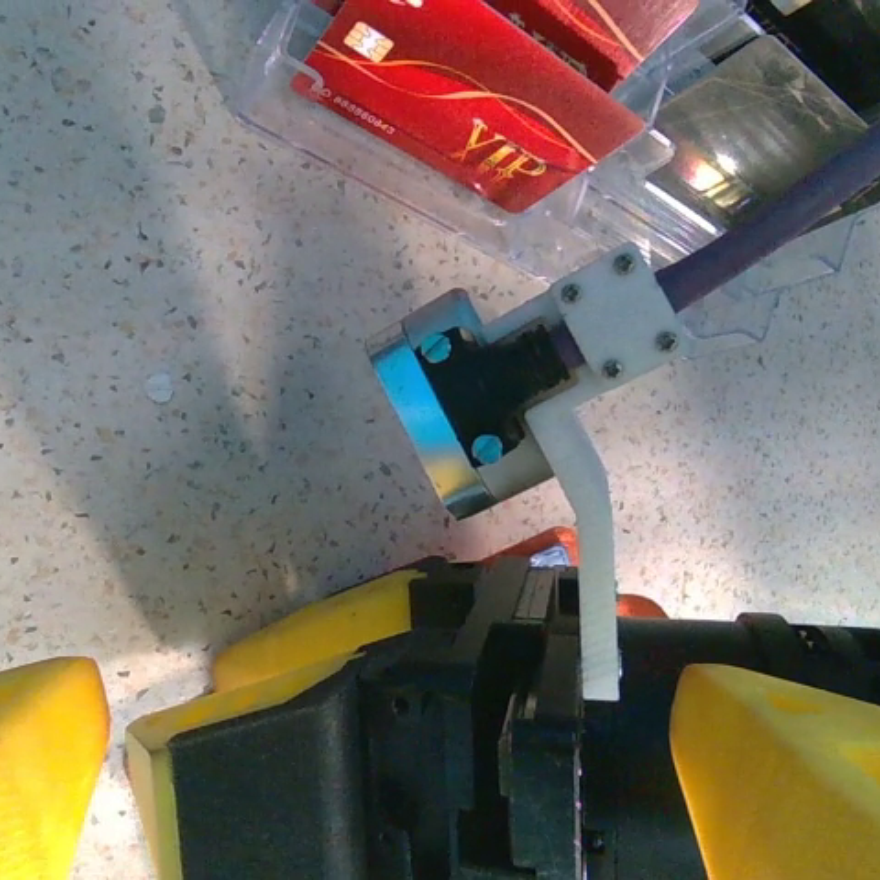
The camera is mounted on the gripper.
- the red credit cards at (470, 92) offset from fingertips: 21 mm to the right, 69 mm up and 147 mm forward
